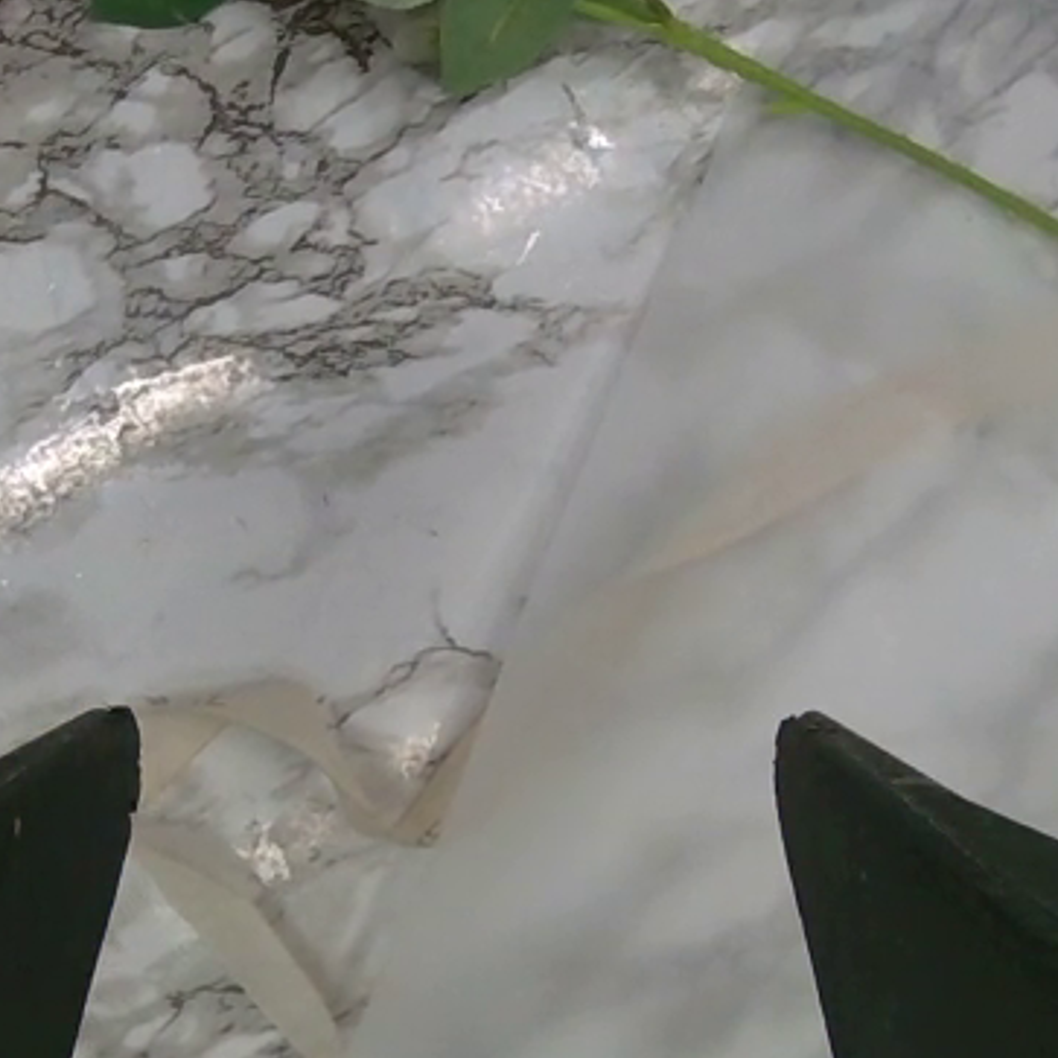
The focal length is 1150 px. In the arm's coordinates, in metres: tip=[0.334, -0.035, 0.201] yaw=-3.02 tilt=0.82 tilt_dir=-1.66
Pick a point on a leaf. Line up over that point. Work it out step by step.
Leaf: at (508, 4)
Spot straight below the gripper: (337, 608)
Gap right in the picture ≈ 0.040 m
Gap up in the picture ≈ 0.154 m
Picture right, in the arm's axes = (cos(yaw), sin(yaw)) = (cos(-3.02), sin(-3.02)) = (-0.993, -0.121)
Picture up, in the arm's axes = (-sin(yaw), cos(yaw)) = (0.121, -0.993)
Move = gap right × picture right + gap up × picture up = 0.040 × (-0.993, -0.121) + 0.154 × (0.121, -0.993) = (-0.021, -0.158) m
Goal = tip + move = (0.334, -0.035) + (-0.021, -0.158) = (0.313, -0.193) m
Distance to move = √((-0.021)² + (-0.158)²) = 0.159 m
Already lined up (within 0.02 m)? 0.159 ≥ 0.02, so no
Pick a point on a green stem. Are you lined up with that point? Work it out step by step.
Green stem: at (663, 27)
Spot straight below the gripper: (337, 608)
Gap right in the picture ≈ 0.089 m
Gap up in the picture ≈ 0.161 m
Picture right, in the arm's axes = (cos(yaw), sin(yaw)) = (cos(-3.02), sin(-3.02)) = (-0.993, -0.121)
Picture up, in the arm's axes = (-sin(yaw), cos(yaw)) = (0.121, -0.993)
Move = gap right × picture right + gap up × picture up = 0.089 × (-0.993, -0.121) + 0.161 × (0.121, -0.993) = (-0.069, -0.171) m
Goal = tip + move = (0.334, -0.035) + (-0.069, -0.171) = (0.265, -0.206) m
Distance to move = √((-0.069)² + (-0.171)²) = 0.184 m
Lined up (within 0.02 m)? 0.184 ≥ 0.02, so no
